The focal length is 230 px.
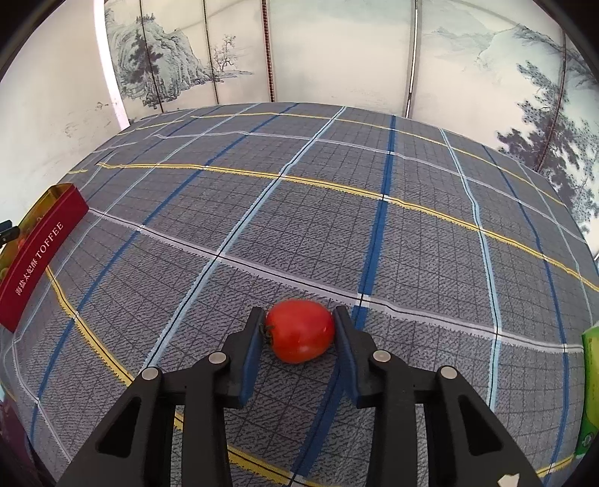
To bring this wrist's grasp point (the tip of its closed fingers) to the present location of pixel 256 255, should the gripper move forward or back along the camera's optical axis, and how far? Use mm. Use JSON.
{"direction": "forward", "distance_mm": 33}

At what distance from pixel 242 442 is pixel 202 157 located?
0.314 metres

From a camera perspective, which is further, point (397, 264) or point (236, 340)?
point (397, 264)

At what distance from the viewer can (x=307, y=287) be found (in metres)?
0.144

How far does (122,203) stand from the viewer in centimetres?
22.7

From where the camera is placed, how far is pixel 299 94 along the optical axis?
696 mm

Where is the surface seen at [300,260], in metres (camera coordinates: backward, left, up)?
(-0.158, -0.001, -0.004)

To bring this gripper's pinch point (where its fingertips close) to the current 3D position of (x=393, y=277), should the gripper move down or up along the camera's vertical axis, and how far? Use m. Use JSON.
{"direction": "up", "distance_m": 0.022}

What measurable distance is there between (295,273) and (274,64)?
2.791 feet

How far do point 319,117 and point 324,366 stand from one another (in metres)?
0.397

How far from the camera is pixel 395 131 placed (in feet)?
1.045

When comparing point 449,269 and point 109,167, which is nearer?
point 449,269

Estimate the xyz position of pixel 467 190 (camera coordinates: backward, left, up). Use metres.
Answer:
(-0.213, -0.202, 0.078)

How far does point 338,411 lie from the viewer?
0.094 m

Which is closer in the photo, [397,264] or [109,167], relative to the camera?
[397,264]

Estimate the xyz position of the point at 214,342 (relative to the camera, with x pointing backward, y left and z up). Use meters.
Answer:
(-0.122, 0.049, -0.051)

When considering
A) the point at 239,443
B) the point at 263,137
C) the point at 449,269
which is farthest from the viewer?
the point at 263,137

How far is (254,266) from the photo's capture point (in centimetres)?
15.6

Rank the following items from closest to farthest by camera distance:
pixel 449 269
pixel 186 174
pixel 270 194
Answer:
pixel 449 269
pixel 270 194
pixel 186 174

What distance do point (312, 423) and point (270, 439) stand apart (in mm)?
23

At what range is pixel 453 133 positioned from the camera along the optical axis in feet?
1.140

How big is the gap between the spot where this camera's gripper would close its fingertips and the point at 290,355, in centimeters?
3.0

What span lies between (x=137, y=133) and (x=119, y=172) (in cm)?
27.6

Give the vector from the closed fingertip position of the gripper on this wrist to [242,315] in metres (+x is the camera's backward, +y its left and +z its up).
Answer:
(-0.004, 0.034, 0.000)

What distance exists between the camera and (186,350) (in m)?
0.118

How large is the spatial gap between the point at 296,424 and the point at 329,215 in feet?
0.496

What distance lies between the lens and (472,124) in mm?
478
